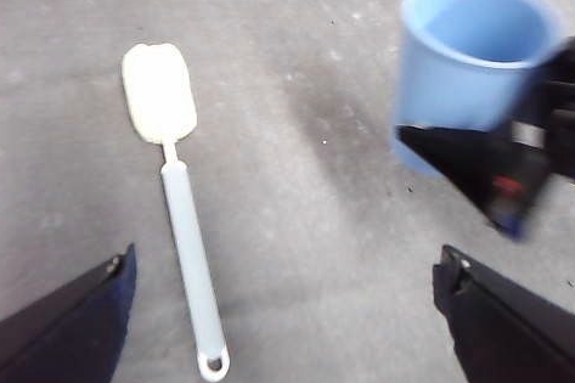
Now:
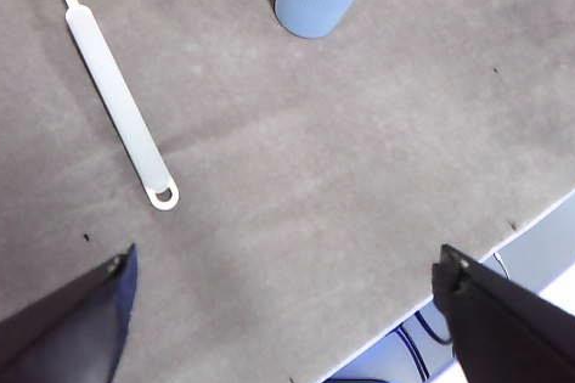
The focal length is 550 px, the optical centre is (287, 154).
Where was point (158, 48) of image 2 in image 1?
[237, 207]
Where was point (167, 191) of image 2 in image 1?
[218, 360]
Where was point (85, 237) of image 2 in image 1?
out of view
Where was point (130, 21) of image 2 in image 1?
[217, 178]
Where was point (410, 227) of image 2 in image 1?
out of view
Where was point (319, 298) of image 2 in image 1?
out of view
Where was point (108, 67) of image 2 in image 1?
[189, 223]
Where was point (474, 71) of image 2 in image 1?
[547, 281]
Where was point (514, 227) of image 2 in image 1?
out of view
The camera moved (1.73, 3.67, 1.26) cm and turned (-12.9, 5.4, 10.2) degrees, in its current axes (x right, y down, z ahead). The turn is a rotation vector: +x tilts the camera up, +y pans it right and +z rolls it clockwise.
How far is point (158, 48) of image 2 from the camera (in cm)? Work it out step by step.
Same point in image 1: (237, 207)
Lens distortion: small
With the camera's turn undone = (237, 207) rotated by (12.9, -5.4, -10.2) degrees = (183, 96)
Disparity in y = 96 - 48 = 48 px
Pixels from centre = 96 - 154 = -58 px
Depth = (focal length · move down - pixels from centre · move ahead) / disparity = (550 · 3.67 - (-58) · 1.26) / 48 = (2018.5 - (-73.08)) / 48 = 2091.58 / 48 = 43.6 cm
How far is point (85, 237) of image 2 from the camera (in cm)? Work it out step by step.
Same point in image 1: out of view, so can't triangulate
Depth by eye ≈ 35.0 cm
